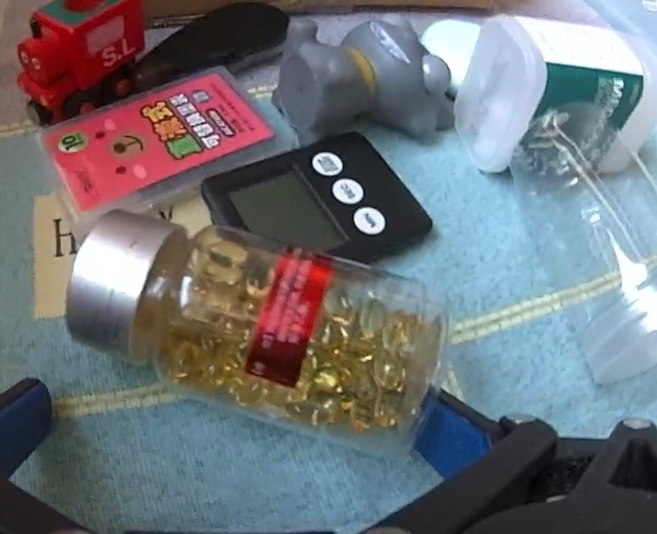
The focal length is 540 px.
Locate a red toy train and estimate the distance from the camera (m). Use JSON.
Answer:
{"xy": [83, 49], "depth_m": 0.174}

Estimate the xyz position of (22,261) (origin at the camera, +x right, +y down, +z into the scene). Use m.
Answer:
(-0.103, -0.001, 0.163)

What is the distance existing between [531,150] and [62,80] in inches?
7.26

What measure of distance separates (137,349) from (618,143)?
0.696ft

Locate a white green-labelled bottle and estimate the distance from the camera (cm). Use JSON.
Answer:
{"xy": [569, 92], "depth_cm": 18.2}

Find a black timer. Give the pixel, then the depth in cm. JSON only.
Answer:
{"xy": [315, 201], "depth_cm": 18.7}

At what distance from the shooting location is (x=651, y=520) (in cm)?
5.8

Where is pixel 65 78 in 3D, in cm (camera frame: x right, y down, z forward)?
(-9.8, -7.3, 18.1)

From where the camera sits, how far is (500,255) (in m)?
0.20

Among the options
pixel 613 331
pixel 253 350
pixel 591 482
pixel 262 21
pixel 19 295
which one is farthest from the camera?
pixel 262 21

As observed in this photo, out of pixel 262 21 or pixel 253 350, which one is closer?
pixel 253 350

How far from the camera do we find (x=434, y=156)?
224mm

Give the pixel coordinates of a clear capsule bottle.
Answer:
(271, 339)

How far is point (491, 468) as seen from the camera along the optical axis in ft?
0.27

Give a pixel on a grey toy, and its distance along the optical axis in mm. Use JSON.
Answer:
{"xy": [358, 78], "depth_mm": 193}

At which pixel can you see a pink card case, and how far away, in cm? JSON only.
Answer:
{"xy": [159, 143], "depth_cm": 18.9}

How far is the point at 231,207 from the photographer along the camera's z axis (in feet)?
0.59

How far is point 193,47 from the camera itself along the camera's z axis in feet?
0.72

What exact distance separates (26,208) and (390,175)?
13.6 cm

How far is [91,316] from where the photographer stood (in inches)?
4.89

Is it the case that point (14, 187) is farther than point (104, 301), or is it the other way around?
point (14, 187)

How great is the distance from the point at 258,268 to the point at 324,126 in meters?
0.09

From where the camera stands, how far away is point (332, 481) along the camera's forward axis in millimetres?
143
